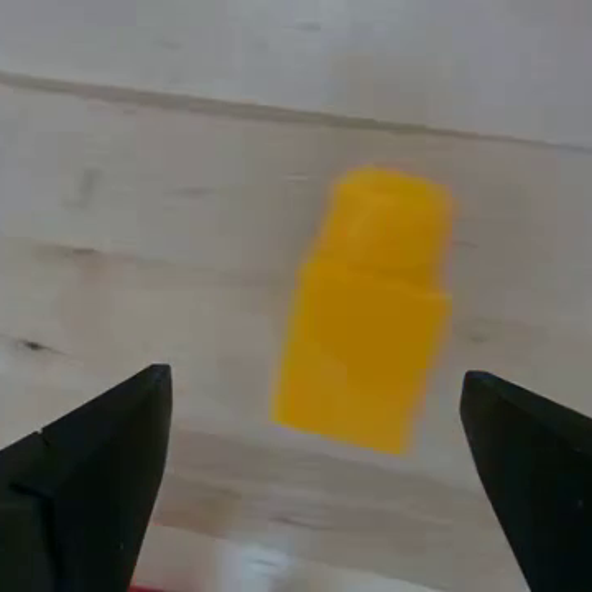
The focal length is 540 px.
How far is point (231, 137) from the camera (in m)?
0.13
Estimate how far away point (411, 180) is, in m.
0.13
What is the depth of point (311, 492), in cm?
16.2
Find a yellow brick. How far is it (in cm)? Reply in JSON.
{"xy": [367, 309], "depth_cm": 10.9}
